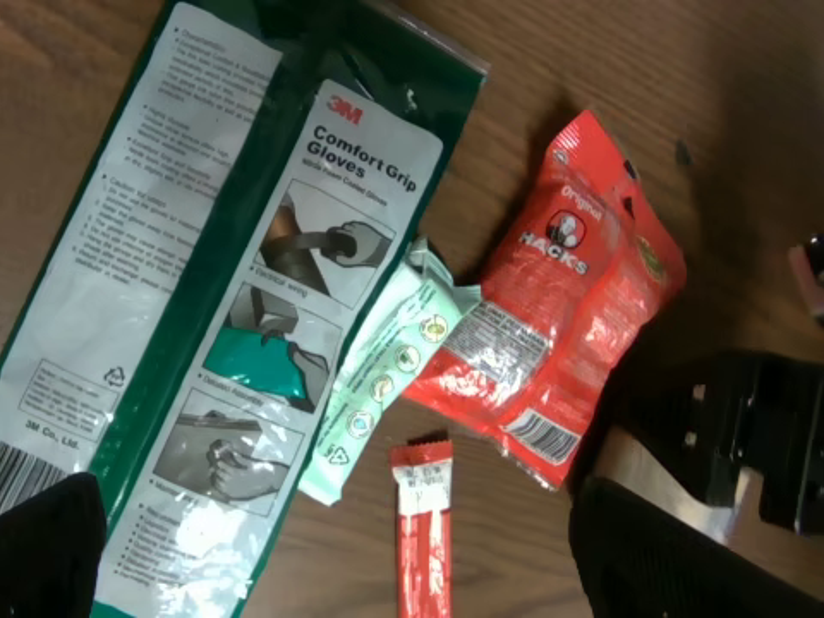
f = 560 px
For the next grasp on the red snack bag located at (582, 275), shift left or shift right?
Right, I think.

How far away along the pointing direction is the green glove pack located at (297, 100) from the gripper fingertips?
Approx. 0.177 m.

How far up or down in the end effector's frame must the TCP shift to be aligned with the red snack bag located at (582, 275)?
Shift 0.029 m down.

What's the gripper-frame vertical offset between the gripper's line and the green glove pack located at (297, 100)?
Should be 0.048 m up.

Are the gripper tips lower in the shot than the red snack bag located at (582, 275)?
Yes.

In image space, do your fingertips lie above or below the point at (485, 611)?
In the photo, the fingertips are above the point at (485, 611).

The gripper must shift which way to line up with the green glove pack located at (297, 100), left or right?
Confirmed: left.

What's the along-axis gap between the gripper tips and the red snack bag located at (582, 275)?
Roughly 0.172 m ahead of the tips.

